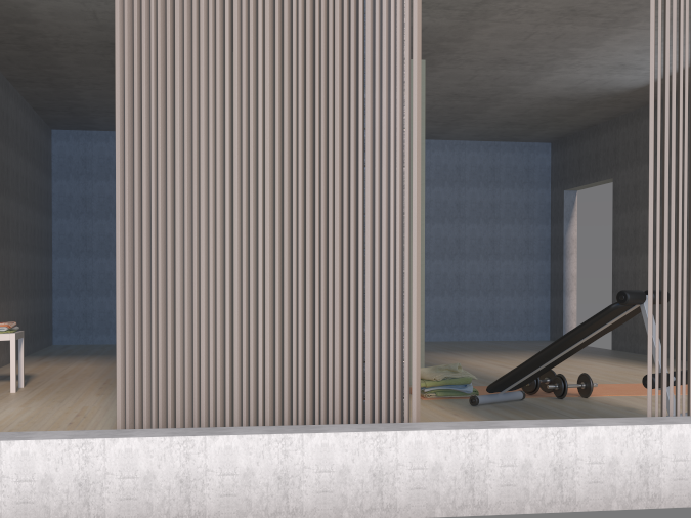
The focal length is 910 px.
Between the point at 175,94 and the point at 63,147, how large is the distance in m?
8.99

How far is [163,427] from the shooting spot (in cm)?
325

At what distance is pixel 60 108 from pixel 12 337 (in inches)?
178

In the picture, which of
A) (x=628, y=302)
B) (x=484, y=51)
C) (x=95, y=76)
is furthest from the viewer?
(x=95, y=76)

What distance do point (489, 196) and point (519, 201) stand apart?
17.2 inches

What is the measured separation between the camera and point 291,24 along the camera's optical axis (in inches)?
133

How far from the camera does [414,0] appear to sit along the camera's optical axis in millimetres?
3441

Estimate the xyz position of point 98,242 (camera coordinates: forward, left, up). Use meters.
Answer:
(11.75, 3.20, 0.22)

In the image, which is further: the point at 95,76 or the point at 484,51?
the point at 95,76

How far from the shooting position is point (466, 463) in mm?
3208

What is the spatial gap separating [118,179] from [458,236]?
9632mm

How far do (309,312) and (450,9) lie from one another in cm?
398

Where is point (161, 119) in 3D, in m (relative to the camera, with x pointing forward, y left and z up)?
(3.27, 0.66, 0.50)

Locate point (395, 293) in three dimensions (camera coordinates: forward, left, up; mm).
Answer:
(3439, -190, -131)

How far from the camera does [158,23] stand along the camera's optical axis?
3277 millimetres

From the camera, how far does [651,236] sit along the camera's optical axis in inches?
141

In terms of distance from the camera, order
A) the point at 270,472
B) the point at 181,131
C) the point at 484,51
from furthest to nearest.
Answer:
the point at 484,51
the point at 181,131
the point at 270,472

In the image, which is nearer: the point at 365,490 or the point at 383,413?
the point at 365,490

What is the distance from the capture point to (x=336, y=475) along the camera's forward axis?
3127mm

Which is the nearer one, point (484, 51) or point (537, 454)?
point (537, 454)

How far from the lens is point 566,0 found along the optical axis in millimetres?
6465

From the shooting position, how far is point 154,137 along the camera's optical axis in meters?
3.26

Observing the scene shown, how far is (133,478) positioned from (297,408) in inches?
25.7
